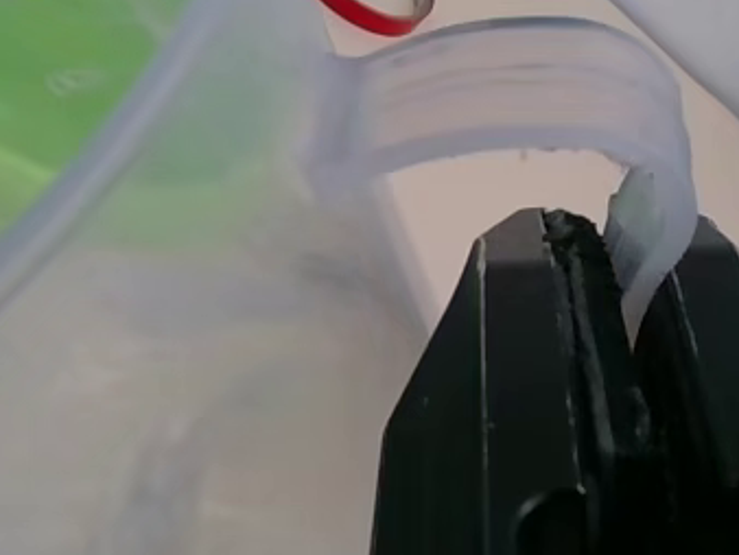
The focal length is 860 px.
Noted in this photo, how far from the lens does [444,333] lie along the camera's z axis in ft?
0.219

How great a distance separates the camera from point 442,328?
0.220 ft

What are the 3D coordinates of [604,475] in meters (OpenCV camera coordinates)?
(0.017, 0.014, 0.060)

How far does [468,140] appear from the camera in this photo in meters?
0.072

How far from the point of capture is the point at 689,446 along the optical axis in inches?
2.31

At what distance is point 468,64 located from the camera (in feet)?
0.241

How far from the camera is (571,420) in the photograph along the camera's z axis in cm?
6.1

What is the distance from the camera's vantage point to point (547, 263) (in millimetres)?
71

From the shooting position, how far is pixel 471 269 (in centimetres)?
7.1

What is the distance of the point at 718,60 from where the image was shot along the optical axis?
2.123 feet
